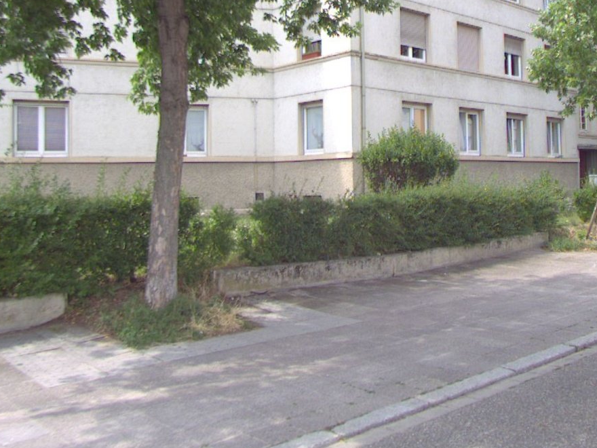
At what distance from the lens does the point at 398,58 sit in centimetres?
2136

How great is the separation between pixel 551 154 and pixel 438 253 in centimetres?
1898

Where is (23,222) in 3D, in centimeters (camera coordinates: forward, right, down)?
(708, -283, -3)

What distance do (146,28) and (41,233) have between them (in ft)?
8.60

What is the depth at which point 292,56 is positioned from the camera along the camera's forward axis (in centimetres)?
2221

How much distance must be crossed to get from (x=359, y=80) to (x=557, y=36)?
6.50 m

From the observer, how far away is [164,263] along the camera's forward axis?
7303 mm

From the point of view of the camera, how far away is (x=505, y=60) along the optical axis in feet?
84.0

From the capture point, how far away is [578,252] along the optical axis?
12.9 metres

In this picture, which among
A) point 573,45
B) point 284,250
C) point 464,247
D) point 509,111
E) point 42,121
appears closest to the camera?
point 284,250

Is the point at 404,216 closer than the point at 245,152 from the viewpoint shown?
Yes

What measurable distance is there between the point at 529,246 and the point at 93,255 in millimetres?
9148

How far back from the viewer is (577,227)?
15.3 meters

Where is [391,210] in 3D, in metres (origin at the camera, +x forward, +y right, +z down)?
(10.85, 1.51, -0.22)

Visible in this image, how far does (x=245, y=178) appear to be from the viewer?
2287cm

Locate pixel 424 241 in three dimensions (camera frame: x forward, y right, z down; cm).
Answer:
(1124, 211, 28)

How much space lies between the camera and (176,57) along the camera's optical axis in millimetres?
8753

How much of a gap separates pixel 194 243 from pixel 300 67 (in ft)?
47.0

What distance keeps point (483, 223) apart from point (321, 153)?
9.53 m

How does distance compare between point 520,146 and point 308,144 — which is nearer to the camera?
point 308,144

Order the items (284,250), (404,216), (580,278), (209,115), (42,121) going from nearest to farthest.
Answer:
1. (284,250)
2. (580,278)
3. (404,216)
4. (42,121)
5. (209,115)

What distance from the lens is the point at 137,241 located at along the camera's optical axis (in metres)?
8.01

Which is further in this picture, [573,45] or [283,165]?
[283,165]
